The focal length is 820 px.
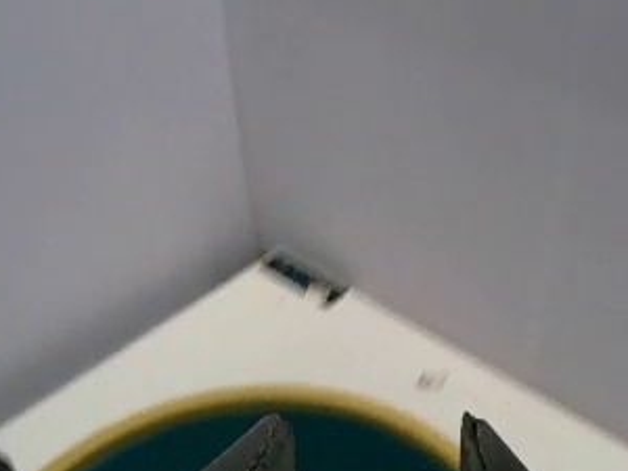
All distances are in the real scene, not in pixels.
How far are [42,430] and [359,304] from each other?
0.34 meters

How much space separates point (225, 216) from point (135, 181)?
0.14 metres

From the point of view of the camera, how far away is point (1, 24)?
2.290 feet

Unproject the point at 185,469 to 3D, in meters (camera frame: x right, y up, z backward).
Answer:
(-0.067, -0.122, -0.426)

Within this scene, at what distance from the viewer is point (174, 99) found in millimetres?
846

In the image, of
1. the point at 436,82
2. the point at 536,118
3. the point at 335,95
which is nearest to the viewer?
the point at 536,118

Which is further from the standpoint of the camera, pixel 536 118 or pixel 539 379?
pixel 539 379

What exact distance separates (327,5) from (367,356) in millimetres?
332

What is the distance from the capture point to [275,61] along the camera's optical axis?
84.2 centimetres

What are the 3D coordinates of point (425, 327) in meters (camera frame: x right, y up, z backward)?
(0.117, -0.096, -0.844)

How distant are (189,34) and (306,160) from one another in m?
0.16

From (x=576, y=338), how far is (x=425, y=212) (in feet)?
0.60

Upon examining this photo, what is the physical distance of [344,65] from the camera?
77.4cm

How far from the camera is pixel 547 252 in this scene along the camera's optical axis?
686 mm

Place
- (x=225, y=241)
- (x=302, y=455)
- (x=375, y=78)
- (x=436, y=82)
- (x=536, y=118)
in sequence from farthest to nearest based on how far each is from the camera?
(x=225, y=241) → (x=375, y=78) → (x=436, y=82) → (x=536, y=118) → (x=302, y=455)

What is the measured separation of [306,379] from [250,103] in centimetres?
30.0

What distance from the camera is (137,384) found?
81.2cm

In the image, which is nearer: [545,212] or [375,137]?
[545,212]

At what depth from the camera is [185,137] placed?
0.87m

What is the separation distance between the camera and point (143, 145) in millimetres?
838

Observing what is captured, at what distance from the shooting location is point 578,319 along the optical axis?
0.69 meters

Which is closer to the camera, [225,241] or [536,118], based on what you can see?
[536,118]

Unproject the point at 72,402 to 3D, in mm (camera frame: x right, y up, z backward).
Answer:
(-229, -161, -797)
